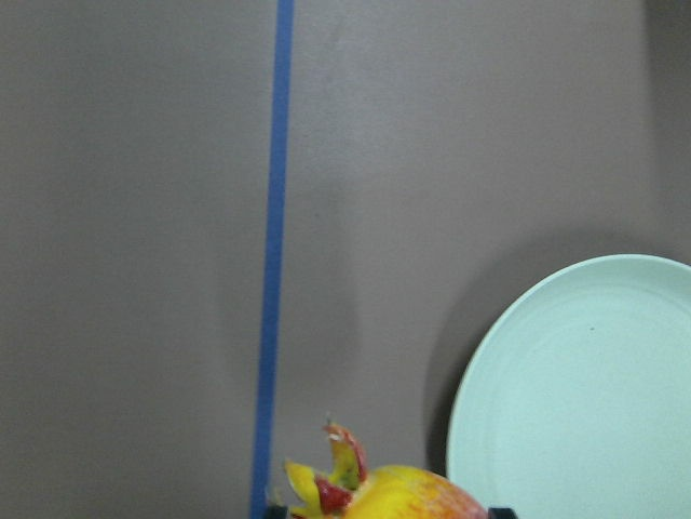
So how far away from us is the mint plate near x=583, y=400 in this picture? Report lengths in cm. 30.5 centimetres.
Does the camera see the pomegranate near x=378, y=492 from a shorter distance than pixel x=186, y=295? Yes.
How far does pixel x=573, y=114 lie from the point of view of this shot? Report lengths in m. 0.327 metres.
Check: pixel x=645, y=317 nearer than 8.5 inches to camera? No.
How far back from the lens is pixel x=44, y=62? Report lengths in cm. 27.7 centimetres.
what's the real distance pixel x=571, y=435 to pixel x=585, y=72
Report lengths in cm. 23.3 centimetres.
